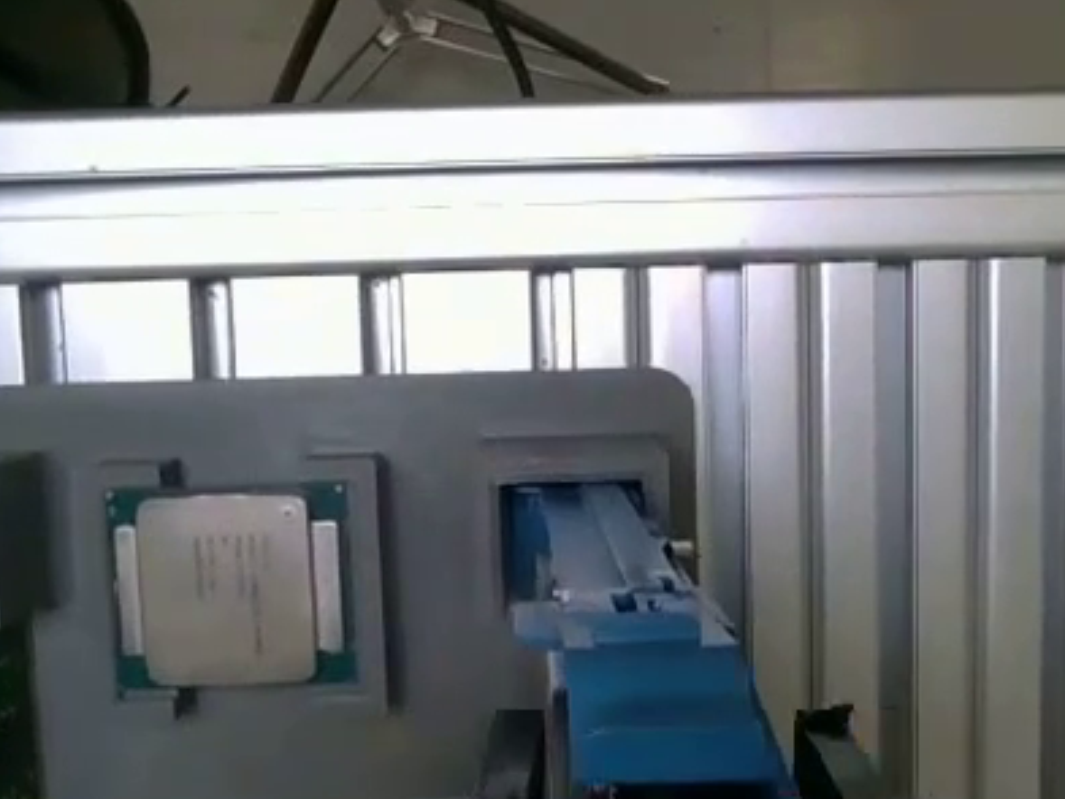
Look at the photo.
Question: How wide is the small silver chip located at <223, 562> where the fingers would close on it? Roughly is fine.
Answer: 4 cm.

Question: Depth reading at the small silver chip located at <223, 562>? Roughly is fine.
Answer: 23 cm.

